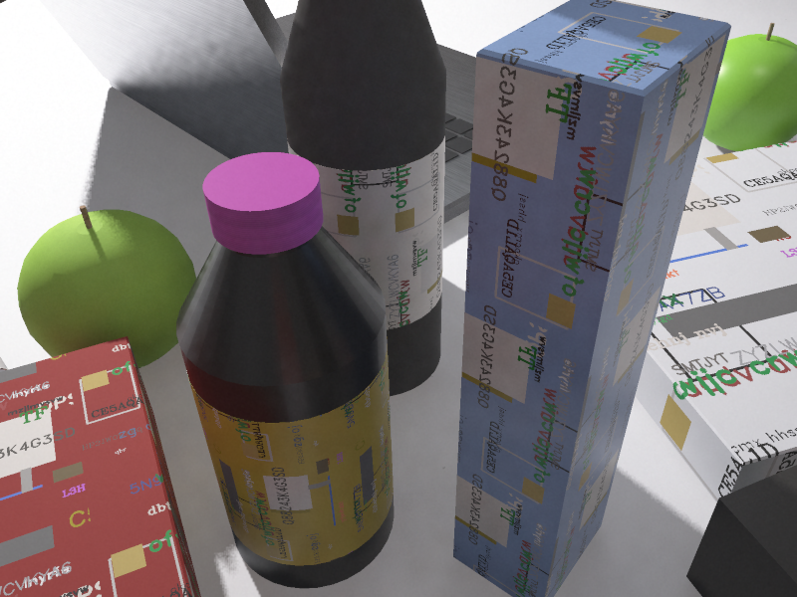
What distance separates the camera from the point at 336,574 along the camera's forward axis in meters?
0.26

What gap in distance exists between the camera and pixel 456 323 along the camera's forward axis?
371 millimetres

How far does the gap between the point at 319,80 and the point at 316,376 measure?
104 mm

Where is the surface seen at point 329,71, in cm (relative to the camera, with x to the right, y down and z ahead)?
(-2.3, -7.4, 24.4)

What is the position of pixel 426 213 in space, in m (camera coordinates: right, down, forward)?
(0.011, -0.032, 0.283)

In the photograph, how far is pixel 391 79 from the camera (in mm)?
244

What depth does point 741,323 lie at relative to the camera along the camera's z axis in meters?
0.32

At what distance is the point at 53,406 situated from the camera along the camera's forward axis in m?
0.27

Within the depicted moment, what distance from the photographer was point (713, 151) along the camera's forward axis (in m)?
0.50

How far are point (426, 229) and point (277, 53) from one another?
95 millimetres

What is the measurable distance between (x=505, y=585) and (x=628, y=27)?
0.609 feet

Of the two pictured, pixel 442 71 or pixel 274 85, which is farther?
pixel 274 85

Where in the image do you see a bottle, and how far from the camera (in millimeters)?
[290, 376], 198 millimeters

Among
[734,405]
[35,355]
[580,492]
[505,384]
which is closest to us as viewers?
[505,384]

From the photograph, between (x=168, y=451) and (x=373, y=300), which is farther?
(x=168, y=451)

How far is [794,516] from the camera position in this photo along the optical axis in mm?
229

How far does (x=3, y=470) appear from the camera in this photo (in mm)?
247

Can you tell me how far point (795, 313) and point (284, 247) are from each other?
0.807ft
